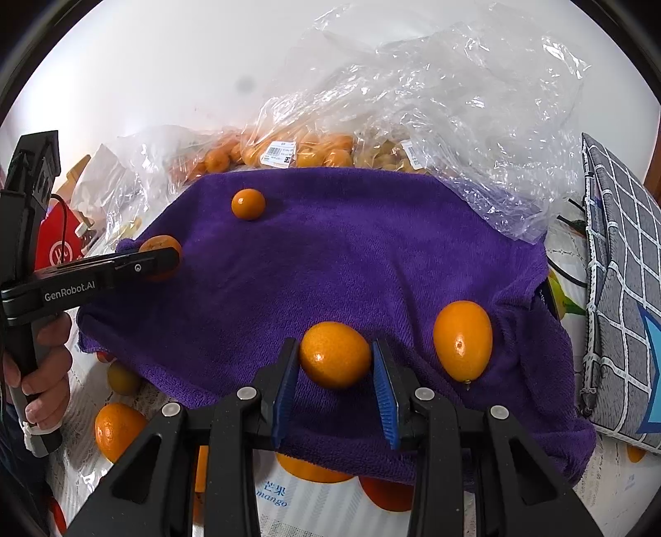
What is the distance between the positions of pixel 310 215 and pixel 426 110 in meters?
0.16

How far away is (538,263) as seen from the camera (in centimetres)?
11.7

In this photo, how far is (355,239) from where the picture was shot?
19.3 centimetres

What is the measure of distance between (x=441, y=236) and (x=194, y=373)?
7.96 inches

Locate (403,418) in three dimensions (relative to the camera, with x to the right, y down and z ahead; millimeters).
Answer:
(21, 43, 69)

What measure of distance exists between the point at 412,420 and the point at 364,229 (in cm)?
15.5

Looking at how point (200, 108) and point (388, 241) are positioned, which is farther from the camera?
point (200, 108)

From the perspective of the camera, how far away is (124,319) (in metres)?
0.16

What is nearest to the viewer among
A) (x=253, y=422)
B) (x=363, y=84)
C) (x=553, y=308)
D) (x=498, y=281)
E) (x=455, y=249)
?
(x=253, y=422)

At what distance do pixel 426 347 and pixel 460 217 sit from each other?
0.11 metres

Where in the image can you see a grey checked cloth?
[619,268]

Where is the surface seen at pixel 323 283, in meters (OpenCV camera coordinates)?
(-0.008, 0.002, 0.169)

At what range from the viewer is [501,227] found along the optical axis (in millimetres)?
153

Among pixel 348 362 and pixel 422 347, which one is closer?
pixel 348 362

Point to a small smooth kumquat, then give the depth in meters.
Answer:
(334,355), 0.107 meters

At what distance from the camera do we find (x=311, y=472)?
100 mm

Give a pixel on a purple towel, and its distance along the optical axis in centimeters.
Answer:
(350,256), 18.2 centimeters

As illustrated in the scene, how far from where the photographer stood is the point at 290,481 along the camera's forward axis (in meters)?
0.10

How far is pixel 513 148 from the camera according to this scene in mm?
154

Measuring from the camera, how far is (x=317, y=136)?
11.07 inches
